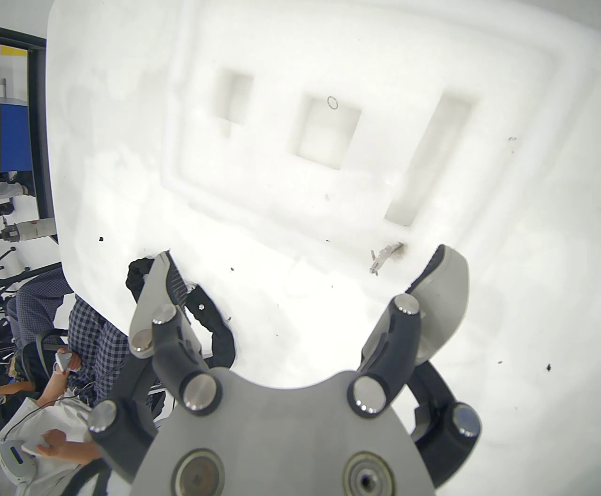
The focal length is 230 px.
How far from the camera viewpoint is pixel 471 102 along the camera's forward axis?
13.4 cm

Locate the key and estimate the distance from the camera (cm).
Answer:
(383, 257), 18.3 cm

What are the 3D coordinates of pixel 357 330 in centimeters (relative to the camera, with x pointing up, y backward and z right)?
(-10.4, -25.2, 7.3)

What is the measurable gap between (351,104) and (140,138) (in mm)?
286

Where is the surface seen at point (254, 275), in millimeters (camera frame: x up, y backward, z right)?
(-46, -288, -50)

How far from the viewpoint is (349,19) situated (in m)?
0.143

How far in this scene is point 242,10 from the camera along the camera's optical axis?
16.7 centimetres

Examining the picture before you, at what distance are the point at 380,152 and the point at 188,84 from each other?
0.187 meters

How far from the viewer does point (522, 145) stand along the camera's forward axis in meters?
0.127

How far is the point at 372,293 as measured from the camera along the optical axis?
234 millimetres

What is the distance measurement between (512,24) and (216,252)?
333mm

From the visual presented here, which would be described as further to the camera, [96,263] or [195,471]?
[96,263]

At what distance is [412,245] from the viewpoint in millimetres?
173

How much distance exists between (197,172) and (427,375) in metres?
0.244

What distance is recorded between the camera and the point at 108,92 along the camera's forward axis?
294 mm

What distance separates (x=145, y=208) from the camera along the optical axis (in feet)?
1.085

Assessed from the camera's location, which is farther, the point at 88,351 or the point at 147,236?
the point at 88,351

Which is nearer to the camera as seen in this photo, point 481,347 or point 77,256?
point 481,347
